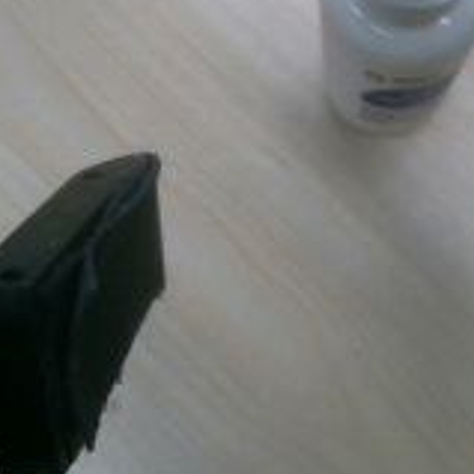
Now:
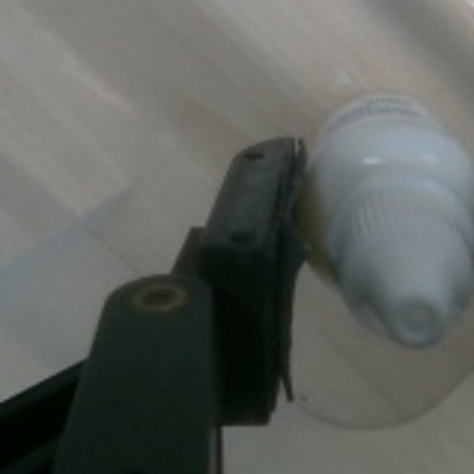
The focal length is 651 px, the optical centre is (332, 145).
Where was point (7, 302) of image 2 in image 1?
out of view
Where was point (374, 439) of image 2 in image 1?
out of view
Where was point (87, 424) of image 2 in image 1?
on the gripper
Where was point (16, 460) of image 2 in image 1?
on the gripper
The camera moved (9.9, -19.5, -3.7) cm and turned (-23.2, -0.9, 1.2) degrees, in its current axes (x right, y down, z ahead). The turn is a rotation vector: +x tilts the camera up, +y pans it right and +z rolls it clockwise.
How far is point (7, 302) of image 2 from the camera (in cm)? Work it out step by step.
Match in image 1: out of view, so can't triangulate
Estimated depth ≈ 16.5 cm
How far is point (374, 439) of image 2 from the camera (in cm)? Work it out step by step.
Match in image 1: out of view, so can't triangulate
Estimated depth ≈ 17.1 cm
